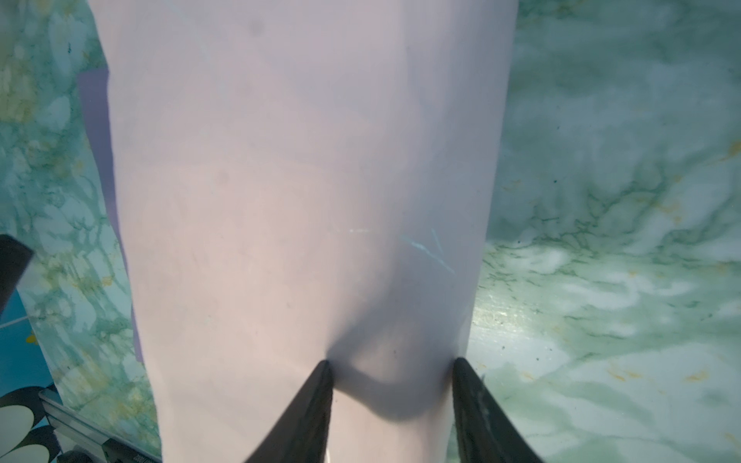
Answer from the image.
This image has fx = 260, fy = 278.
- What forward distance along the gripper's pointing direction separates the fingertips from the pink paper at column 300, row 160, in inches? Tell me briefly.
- The pink paper at column 300, row 160: 0.6 inches.
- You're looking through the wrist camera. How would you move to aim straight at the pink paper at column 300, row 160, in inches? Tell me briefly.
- Approximately 1.0 inches to the left and 2.7 inches up.
